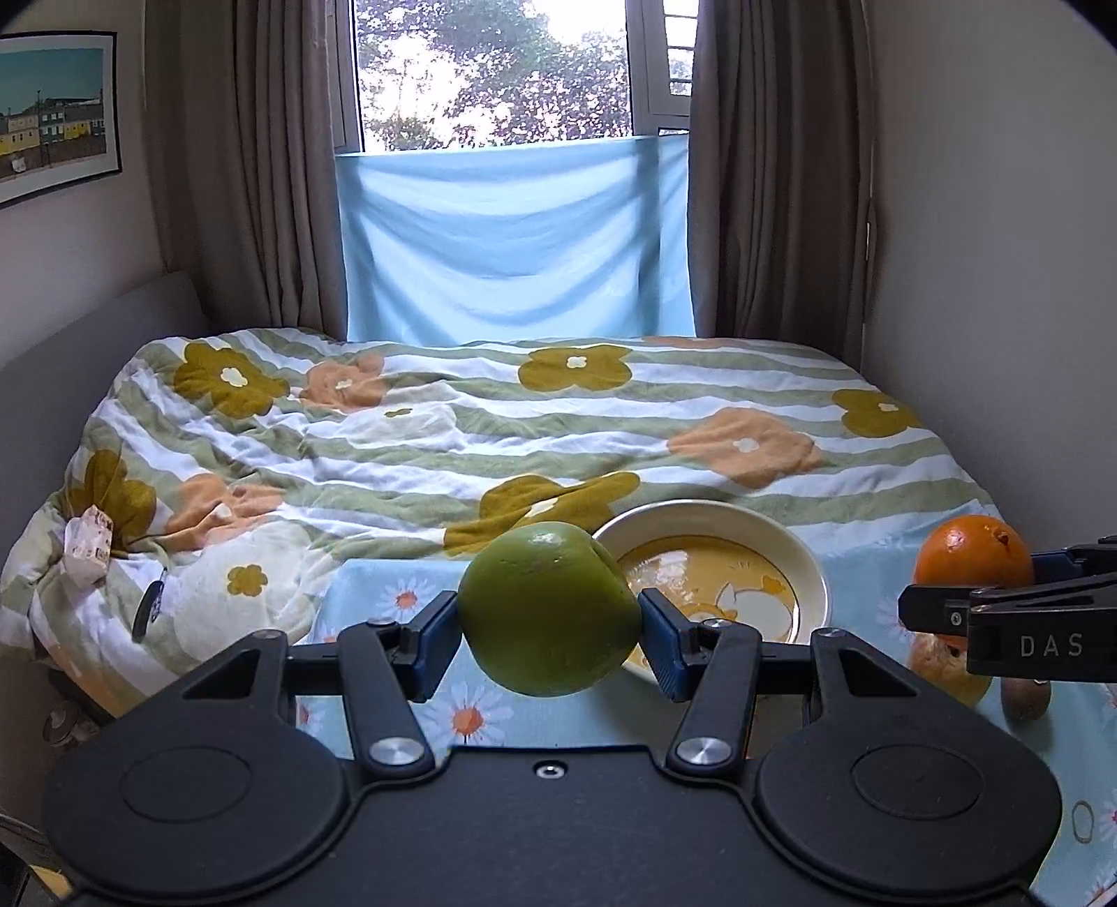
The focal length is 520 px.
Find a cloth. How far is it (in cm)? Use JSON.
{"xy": [207, 162], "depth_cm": 111.2}
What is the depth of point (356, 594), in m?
0.43
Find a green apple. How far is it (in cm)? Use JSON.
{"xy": [549, 612], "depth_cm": 12.8}
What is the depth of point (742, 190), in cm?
125.0
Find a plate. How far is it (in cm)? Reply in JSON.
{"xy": [796, 580], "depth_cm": 39.2}
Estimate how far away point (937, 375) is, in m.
1.03
